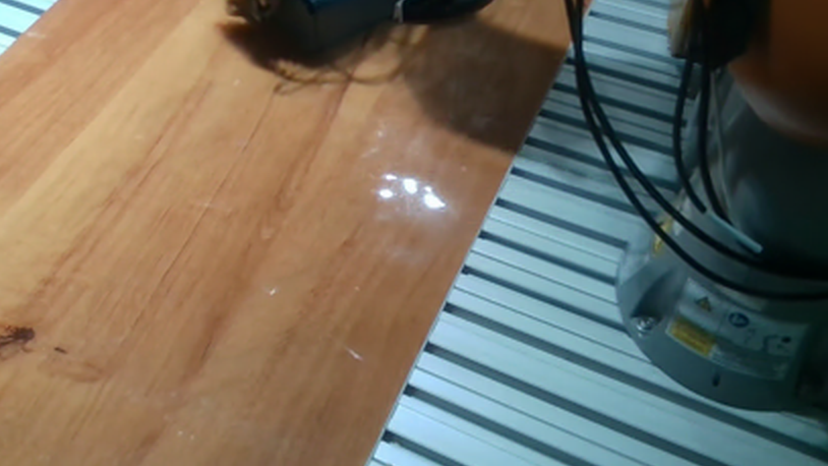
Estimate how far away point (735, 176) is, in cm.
68.3
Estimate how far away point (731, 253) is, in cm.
68.5
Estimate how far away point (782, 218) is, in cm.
66.0
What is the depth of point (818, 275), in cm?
66.4
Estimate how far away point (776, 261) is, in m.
0.666
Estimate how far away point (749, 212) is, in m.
0.670
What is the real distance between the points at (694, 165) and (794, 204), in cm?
7.8
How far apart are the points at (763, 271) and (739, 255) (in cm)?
2.0
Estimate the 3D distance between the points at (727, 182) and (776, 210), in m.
0.039
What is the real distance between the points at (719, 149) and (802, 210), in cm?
7.3
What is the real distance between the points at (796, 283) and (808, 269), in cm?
1.6
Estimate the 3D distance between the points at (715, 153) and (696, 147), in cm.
2.1
